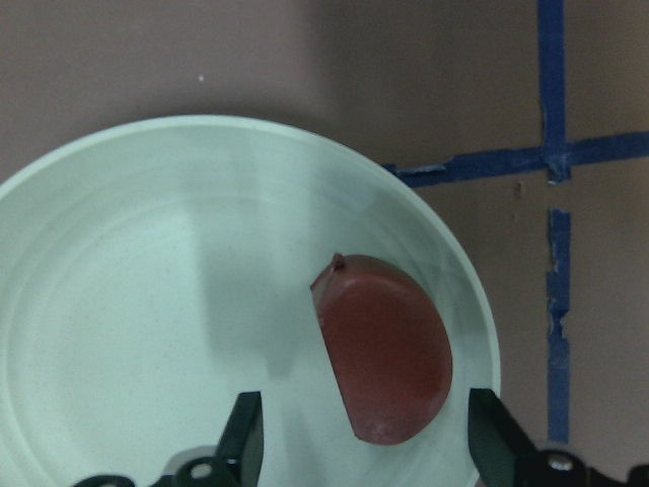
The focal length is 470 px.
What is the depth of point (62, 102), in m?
0.16
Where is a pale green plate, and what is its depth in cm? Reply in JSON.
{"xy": [123, 305], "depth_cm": 17.3}
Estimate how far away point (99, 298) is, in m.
0.17
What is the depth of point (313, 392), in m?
0.19
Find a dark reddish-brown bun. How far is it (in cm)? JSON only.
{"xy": [385, 350], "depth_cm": 14.8}
